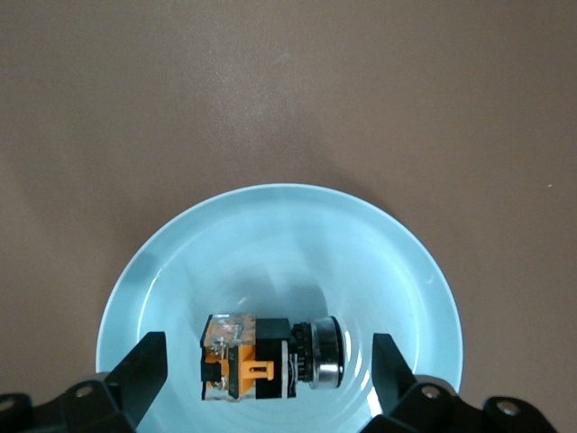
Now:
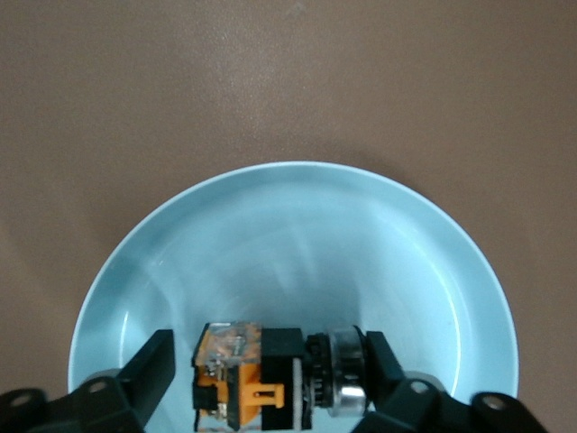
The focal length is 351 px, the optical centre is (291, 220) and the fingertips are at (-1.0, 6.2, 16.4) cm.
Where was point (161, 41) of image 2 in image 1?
[173, 84]
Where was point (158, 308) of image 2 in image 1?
[169, 301]
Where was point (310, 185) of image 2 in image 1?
[296, 202]
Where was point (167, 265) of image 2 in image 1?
[177, 266]
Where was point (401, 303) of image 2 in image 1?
[370, 298]
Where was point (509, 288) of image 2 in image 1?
[459, 286]
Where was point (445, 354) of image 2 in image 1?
[407, 340]
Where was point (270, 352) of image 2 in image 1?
[262, 336]
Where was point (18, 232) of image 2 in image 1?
[52, 238]
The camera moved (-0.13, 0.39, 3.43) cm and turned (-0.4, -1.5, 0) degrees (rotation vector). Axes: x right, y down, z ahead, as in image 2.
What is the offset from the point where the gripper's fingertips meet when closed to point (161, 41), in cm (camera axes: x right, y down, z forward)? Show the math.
Same point in image 1: (173, 84)
Lens distortion: small
Without the rotation = (173, 84) rotated by (0.4, 1.5, 0) degrees = (183, 82)
Disparity in y = 82 - 41 = 41 px
Pixels from centre = 82 - 220 = -138 px
Depth = (focal length * move down - pixels from centre * move ahead) / disparity = (351 * 0.39 - (-138) * 3.43) / 41 = (136.89 - (-473.34)) / 41 = 610.23 / 41 = 14.9 cm
Right of the camera = (x - centre x) * depth / focal length = (161 - 291) * 14.9 / 351 = -5.5 cm
Down from the camera = (y - centre y) * depth / focal length = (41 - 220) * 14.9 / 351 = -7.6 cm
Offset = (right, down, depth) - fingertips = (-5.5, -7.6, 14.9) - (-1.0, 6.2, 16.4) = (-4.5, -13.8, -1.5) cm
Would the fingertips close on that exact spot? no
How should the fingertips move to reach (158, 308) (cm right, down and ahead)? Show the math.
Same point in image 1: (169, 301)
Lens distortion: small
Without the rotation = (169, 301) rotated by (0.4, 1.5, 0) degrees = (179, 298)
Disparity in x = 179 - 158 = 21 px
Pixels from centre = 179 - 291 = -112 px
Depth = (focal length * move right - pixels from centre * move ahead) / disparity = (351 * (-0.13) - (-112) * 3.43) / 21 = (-45.63 - (-384.16)) / 21 = 338.53 / 21 = 16.1 cm
Right of the camera = (x - centre x) * depth / focal length = (158 - 291) * 16.1 / 351 = -6.1 cm
Down from the camera = (y - centre y) * depth / focal length = (308 - 220) * 16.1 / 351 = 4.0 cm
Offset = (right, down, depth) - fingertips = (-6.1, 4.0, 16.1) - (-1.0, 6.2, 16.4) = (-5.1, -2.2, -0.3) cm
Would the fingertips close on that exact spot? no
